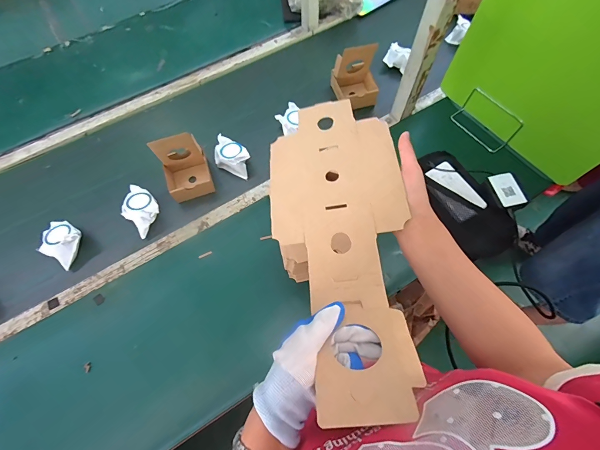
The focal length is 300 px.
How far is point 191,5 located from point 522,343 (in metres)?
1.319

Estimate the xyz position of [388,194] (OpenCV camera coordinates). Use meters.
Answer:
(0.121, -0.042, 0.415)

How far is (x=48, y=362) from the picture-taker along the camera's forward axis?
58.4 centimetres

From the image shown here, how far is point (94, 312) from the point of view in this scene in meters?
0.629

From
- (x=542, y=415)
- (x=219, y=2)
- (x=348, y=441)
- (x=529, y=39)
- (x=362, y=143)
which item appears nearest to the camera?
(x=542, y=415)

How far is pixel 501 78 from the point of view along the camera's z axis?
68.5 centimetres

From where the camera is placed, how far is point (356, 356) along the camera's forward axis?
1.091ft

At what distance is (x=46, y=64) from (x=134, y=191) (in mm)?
599

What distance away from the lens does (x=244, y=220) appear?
0.721 metres

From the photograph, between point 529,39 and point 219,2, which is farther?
point 219,2

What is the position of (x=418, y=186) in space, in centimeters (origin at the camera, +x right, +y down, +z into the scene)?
(16.2, -5.2, 41.1)

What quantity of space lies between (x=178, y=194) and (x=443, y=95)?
0.761 m

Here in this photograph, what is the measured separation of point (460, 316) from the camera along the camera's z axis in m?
0.360

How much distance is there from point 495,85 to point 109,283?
986mm

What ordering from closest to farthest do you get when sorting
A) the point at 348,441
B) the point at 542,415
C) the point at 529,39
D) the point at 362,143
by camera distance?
the point at 542,415 < the point at 348,441 < the point at 362,143 < the point at 529,39

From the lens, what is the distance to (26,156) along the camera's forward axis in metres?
0.811

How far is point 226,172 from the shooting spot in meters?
0.771

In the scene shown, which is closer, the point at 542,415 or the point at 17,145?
the point at 542,415

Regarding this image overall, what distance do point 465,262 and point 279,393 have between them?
0.897ft

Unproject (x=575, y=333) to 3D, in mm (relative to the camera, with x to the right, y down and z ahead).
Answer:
(1210, 479, 1331)

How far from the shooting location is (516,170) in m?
0.749

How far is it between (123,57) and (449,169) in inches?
40.15

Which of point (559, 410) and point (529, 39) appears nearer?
point (559, 410)
